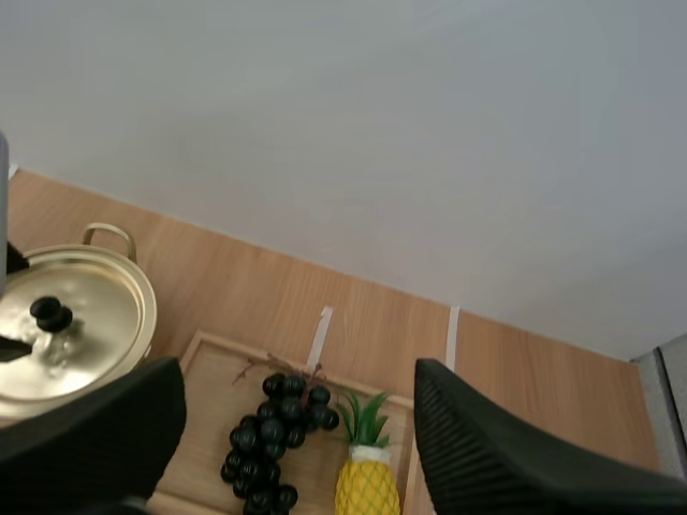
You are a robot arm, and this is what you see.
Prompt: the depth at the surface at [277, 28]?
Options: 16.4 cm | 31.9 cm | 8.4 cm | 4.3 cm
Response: 31.9 cm

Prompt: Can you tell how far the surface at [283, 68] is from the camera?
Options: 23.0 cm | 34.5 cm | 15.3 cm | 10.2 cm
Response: 34.5 cm

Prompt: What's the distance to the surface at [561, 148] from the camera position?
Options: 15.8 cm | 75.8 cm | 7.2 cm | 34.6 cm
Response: 34.6 cm

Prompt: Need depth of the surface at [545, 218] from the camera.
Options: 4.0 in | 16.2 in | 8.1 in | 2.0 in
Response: 16.2 in

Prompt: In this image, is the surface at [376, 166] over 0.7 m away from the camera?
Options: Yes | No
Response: No

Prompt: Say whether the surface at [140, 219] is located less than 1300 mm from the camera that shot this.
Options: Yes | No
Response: Yes

